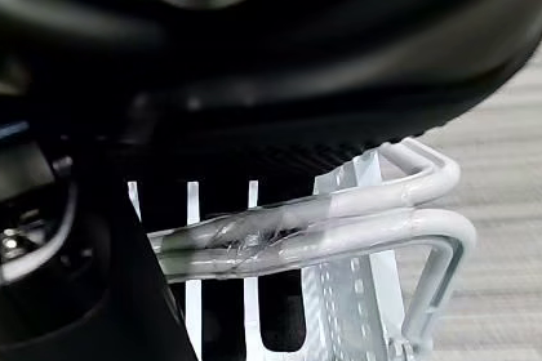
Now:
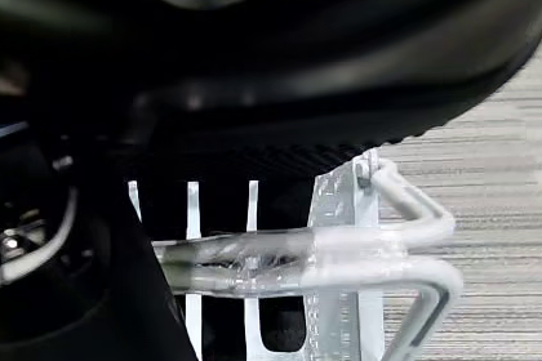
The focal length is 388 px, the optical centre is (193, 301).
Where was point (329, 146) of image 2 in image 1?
on the gripper
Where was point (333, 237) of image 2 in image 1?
moved
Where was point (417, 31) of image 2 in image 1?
on the gripper
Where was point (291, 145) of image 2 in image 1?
on the gripper
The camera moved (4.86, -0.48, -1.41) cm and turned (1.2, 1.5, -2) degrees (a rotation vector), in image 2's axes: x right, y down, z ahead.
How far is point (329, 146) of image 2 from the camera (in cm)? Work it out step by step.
In image 1: it moves with the camera, so can't triangulate
Depth ~ 6.2 cm
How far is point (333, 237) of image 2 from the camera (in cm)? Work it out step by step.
In image 1: it moved, so can't triangulate
Depth ~ 8.5 cm
